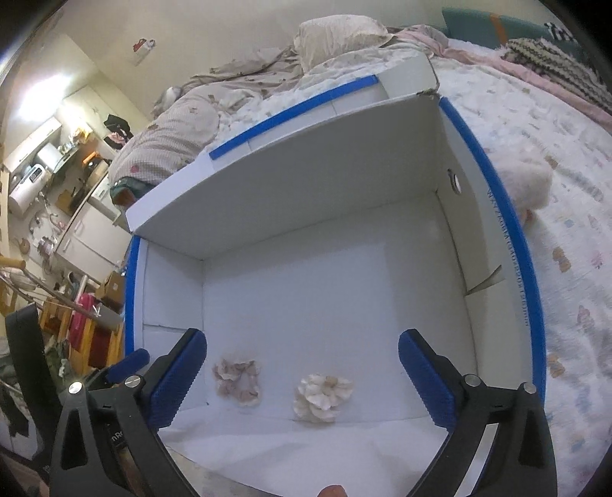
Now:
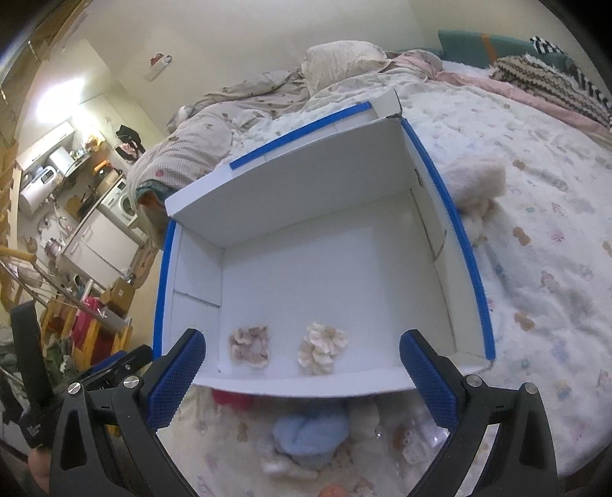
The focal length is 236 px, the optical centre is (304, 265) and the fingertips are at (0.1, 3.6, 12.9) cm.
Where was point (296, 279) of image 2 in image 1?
[289, 305]
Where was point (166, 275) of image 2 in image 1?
[133, 304]
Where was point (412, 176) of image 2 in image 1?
[440, 173]
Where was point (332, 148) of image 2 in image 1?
[334, 134]
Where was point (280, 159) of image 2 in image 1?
[269, 148]
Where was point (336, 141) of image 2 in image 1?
[338, 125]
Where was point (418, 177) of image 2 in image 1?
[450, 174]
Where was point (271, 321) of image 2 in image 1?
[261, 355]
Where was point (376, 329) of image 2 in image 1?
[388, 378]
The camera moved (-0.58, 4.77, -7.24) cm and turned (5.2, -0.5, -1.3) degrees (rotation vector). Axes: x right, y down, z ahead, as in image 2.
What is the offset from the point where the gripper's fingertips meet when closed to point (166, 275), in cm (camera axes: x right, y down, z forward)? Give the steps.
Match in image 1: (133, 304)
Lens distortion: too large to triangulate
Depth ≈ 28.1 cm
Right of the camera ≈ -18.6 cm
Down from the camera ≈ 1.3 cm
From the fingertips = (right, down, depth) - fingertips = (-18.6, 1.3, 28.1) - (0.1, 3.6, 12.9) = (-18.7, -2.3, 15.2) cm
Between the fingers? no
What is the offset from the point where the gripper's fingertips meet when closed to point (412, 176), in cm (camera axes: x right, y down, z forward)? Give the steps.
Match in image 1: (440, 173)
Lens distortion: too large to triangulate
Depth ≈ 25.8 cm
Right of the camera ≈ 13.5 cm
Down from the camera ≈ -11.1 cm
From the fingertips = (right, down, depth) - fingertips = (13.5, -11.1, 25.8) - (0.1, 3.6, 12.9) = (13.4, -14.7, 12.9) cm
Between the fingers? no
